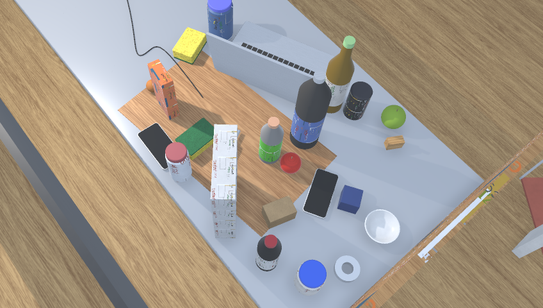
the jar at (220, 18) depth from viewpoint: 1.50 m
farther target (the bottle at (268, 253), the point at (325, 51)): the point at (325, 51)
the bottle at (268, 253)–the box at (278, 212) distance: 0.16 m
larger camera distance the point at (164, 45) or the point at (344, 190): the point at (164, 45)
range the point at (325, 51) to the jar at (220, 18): 0.37 m
